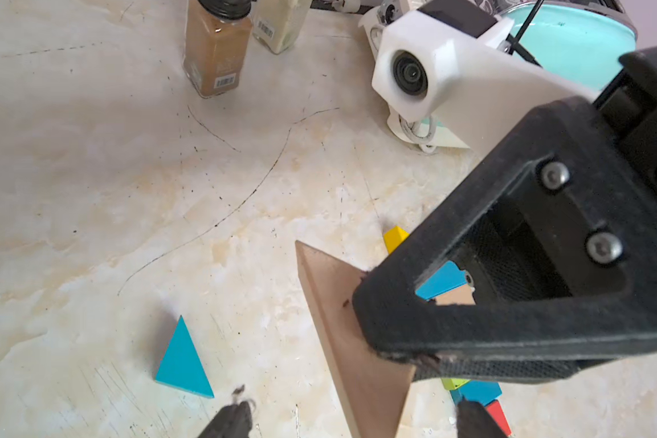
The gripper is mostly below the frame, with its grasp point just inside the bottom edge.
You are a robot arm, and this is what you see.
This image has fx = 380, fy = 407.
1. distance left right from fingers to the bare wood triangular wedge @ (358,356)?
0.3 cm right.
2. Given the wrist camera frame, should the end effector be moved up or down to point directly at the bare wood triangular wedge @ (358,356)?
Up.
